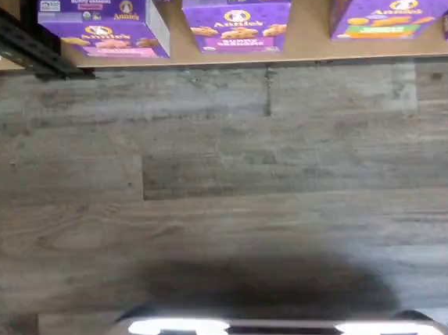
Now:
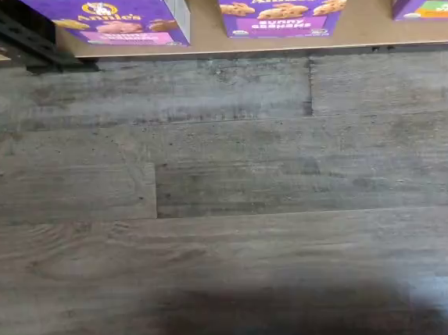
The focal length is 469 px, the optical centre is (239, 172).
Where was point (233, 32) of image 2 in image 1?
[204, 48]
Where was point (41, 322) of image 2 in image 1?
[45, 287]
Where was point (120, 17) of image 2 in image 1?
[114, 36]
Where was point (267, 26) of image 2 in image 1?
[229, 43]
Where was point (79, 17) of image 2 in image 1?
[82, 36]
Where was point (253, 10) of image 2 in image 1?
[216, 32]
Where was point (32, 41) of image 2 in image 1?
[44, 54]
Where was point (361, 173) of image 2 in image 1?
[310, 163]
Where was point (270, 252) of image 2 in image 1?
[236, 228]
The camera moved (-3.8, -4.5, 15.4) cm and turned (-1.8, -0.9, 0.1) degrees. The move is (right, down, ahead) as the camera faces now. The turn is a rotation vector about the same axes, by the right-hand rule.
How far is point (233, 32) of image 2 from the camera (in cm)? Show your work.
Same point in image 1: (204, 48)
Lens distortion: small
Corrected for the turn = (204, 48) rotated by (1.8, 0.9, -0.1) degrees = (211, 32)
Parallax in x = 211 - 233 = -22 px
Pixels from centre = 211 - 239 = -28 px
Depth = (focal length × move right - pixels from centre × move ahead) / parallax = (469 × (-3.8) - (-28) × 15.4) / (-22) = (-1782.2 - (-431.2)) / (-22) = -1351 / (-22) = 61.4 cm
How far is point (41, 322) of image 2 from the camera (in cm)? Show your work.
Same point in image 1: (45, 287)
Lens distortion: small
Corrected for the turn = (45, 287) rotated by (1.8, 0.9, -0.1) degrees = (55, 271)
Parallax in y = 271 - 322 = -51 px
Pixels from centre = 271 - 172 = 99 px
Depth = (focal length × move down - pixels from centre × move ahead) / parallax = (469 × (-4.5) - 99 × 15.4) / (-51) = (-2110.5 - 1524.6) / (-51) = -3635.1 / (-51) = 71.3 cm
